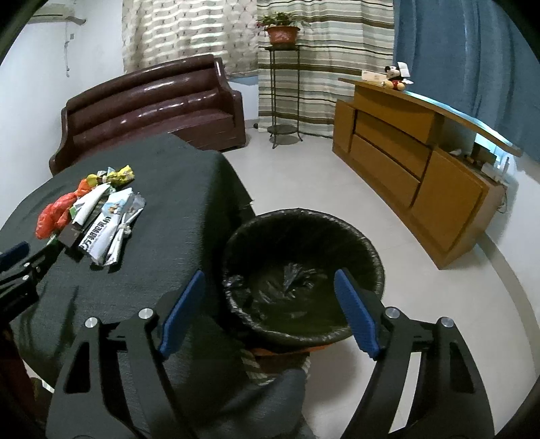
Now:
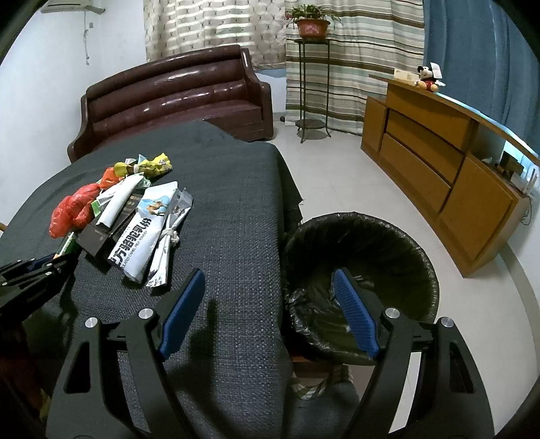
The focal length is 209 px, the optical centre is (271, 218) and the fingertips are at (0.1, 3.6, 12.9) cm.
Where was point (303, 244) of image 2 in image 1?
[248, 239]
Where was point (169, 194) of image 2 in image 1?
[125, 197]
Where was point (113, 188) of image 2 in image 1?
[86, 196]
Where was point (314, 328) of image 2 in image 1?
[250, 310]
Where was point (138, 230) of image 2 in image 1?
[101, 225]
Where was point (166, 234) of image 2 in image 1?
[121, 228]
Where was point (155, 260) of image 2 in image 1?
[112, 246]
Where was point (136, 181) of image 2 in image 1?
[104, 189]
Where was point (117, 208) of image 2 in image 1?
[88, 211]
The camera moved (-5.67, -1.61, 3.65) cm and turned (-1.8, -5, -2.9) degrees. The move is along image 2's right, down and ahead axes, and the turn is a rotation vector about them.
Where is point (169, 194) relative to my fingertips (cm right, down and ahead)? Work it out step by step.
In image 1: (125, 197)
Lens distortion: too large to triangulate
Depth by eye ≈ 17.2 cm
Right of the camera ≈ -9.2 cm
Down from the camera ≈ -2.2 cm
Offset = (right, down, depth) - fingertips = (-9.2, -2.2, 17.2) - (0.1, 3.6, 12.9) = (-9.3, -5.8, 4.3) cm
Is that point where the fingertips would close? no
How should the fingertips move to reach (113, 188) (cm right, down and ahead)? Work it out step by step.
In image 1: (86, 196)
Lens distortion: too large to triangulate
Depth by eye ≈ 20.1 cm
Right of the camera ≈ -19.4 cm
Down from the camera ≈ -3.6 cm
Offset = (right, down, depth) - fingertips = (-19.4, -3.6, 20.1) - (0.1, 3.6, 12.9) = (-19.5, -7.2, 7.2) cm
Is that point where the fingertips would close? no
